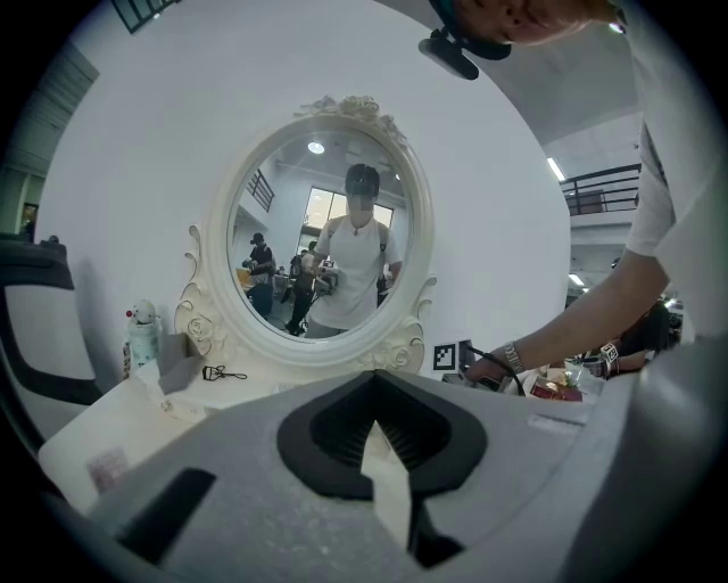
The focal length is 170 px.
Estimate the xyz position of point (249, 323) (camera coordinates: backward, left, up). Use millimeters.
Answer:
(-332, 269, -78)

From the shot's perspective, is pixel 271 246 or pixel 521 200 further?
pixel 521 200

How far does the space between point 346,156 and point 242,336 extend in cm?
51.6

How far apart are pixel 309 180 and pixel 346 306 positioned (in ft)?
1.129

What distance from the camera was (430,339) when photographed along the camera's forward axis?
0.493 m

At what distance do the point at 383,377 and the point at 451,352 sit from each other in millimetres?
279

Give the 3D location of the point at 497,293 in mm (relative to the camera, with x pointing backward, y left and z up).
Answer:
(-565, -481, -17)

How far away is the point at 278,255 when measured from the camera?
15.27 inches

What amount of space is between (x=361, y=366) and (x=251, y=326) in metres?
0.282

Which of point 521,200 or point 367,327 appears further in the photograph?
point 521,200

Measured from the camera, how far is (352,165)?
402mm

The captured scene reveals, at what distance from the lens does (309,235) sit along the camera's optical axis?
0.409m

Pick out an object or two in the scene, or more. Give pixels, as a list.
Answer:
- oval mirror (330, 244)
- small bottle (142, 336)
- gray box (176, 363)

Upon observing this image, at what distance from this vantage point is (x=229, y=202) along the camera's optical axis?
0.302 m

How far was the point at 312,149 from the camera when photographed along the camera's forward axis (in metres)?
0.362

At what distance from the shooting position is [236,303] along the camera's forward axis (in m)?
0.325

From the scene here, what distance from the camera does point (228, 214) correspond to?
12.27 inches

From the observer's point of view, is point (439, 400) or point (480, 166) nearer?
point (439, 400)
